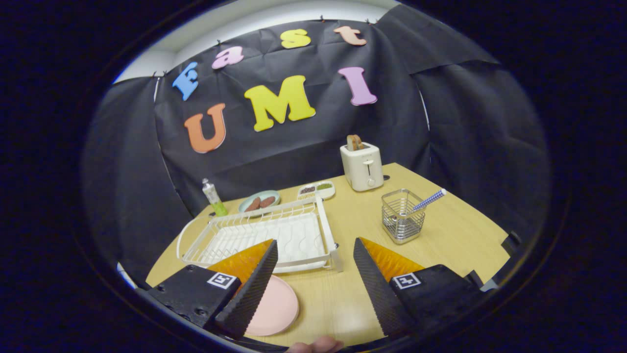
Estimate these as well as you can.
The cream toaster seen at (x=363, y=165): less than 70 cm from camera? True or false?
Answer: True.
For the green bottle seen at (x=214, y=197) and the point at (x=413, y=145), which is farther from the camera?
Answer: point at (x=413, y=145)
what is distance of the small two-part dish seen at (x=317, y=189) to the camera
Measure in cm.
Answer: 67.2
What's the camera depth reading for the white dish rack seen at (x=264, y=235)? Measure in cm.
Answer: 43.1
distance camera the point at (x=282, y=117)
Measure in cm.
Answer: 77.8
